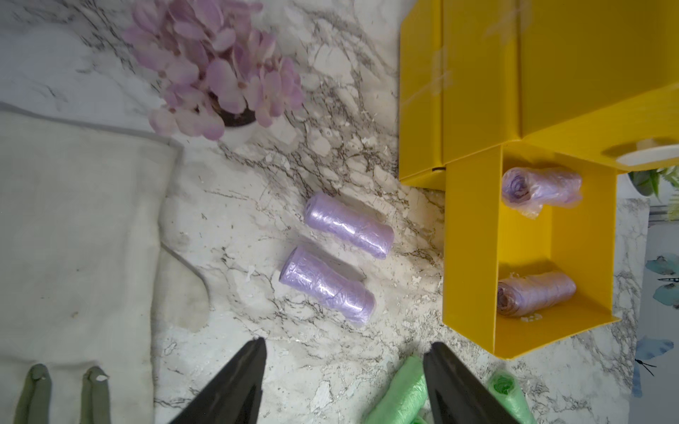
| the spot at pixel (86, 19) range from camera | 201 millimeters |
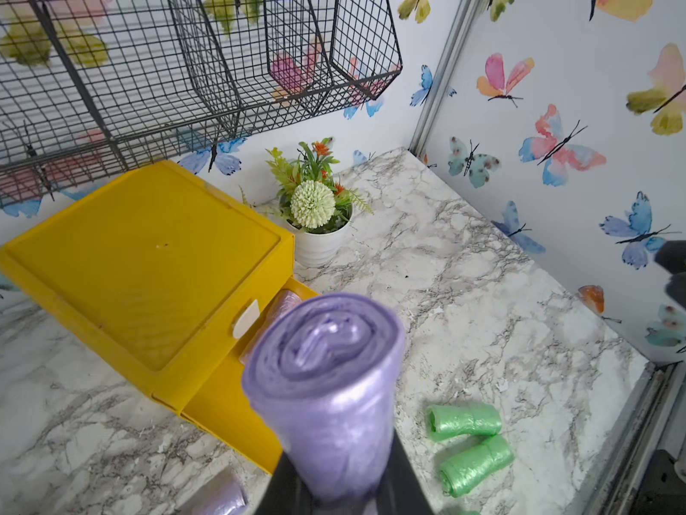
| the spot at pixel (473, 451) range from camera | 406 millimeters |
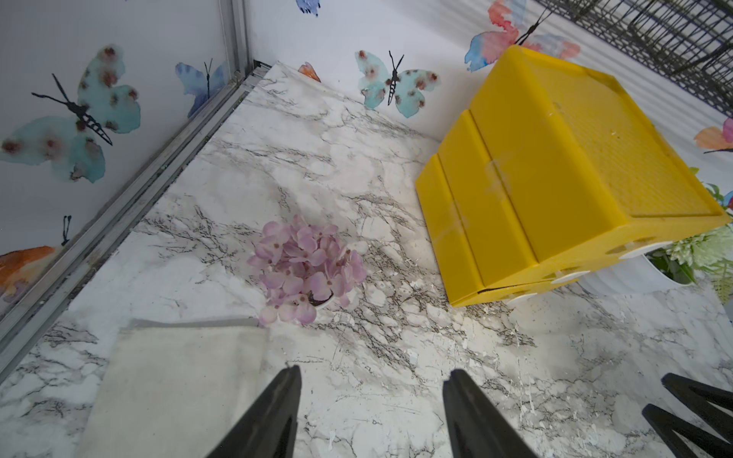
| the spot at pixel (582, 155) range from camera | 207 millimeters |
